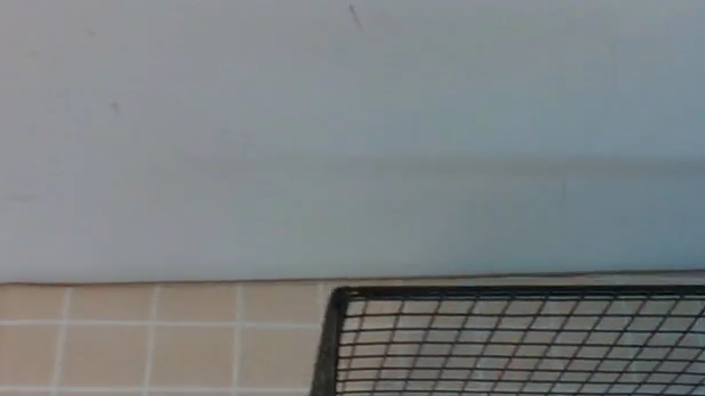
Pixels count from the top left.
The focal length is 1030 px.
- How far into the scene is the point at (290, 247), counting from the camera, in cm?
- 60.0 cm, roughly.
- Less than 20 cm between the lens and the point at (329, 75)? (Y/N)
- N
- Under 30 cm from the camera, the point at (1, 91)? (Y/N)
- N
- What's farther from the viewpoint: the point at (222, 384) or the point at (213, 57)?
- The point at (222, 384) is further.
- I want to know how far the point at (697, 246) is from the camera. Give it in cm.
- Roughly 63.8 cm.
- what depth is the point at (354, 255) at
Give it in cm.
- Estimated at 61.3 cm.
